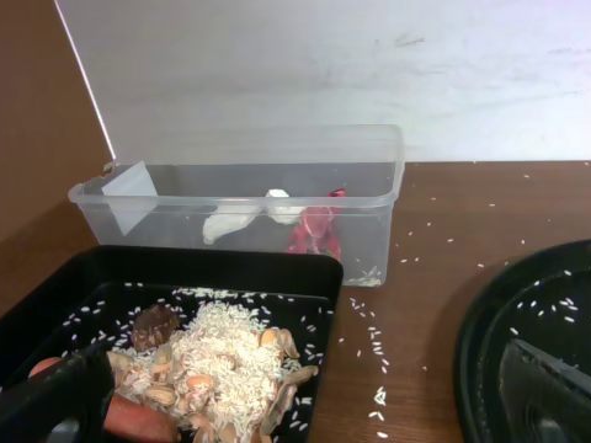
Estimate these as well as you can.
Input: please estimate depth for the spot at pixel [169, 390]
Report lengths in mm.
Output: approx. 282 mm
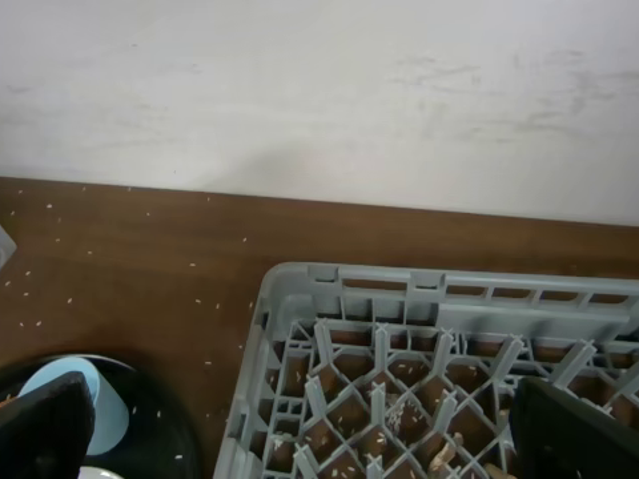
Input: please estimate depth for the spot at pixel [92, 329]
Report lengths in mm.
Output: approx. 511 mm
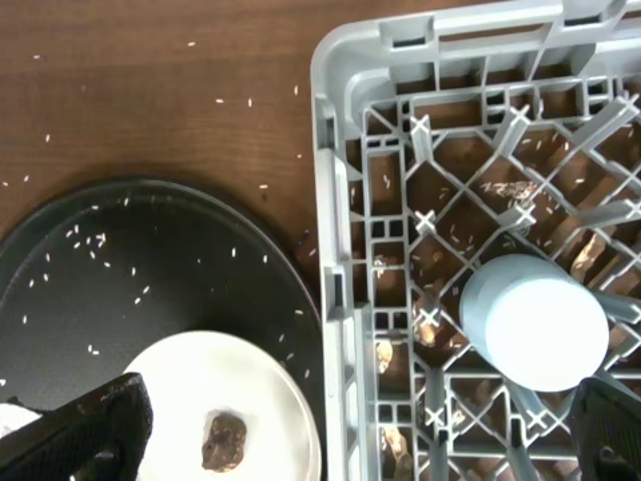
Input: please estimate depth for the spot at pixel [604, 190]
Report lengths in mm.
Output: approx. 281 mm
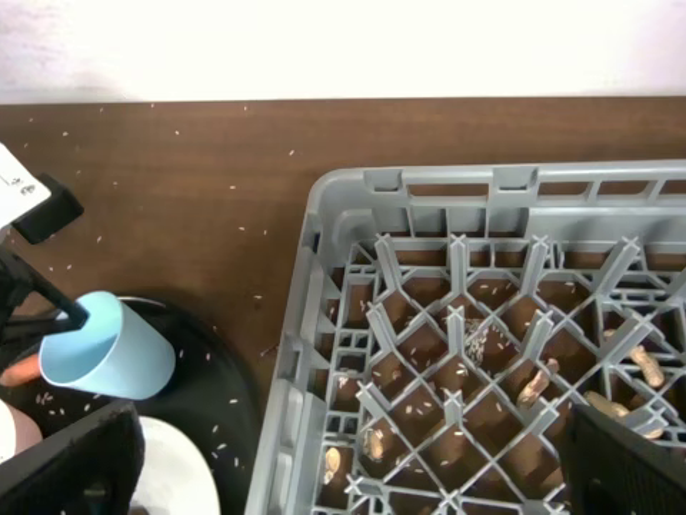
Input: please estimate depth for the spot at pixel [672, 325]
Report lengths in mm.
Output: approx. 341 mm
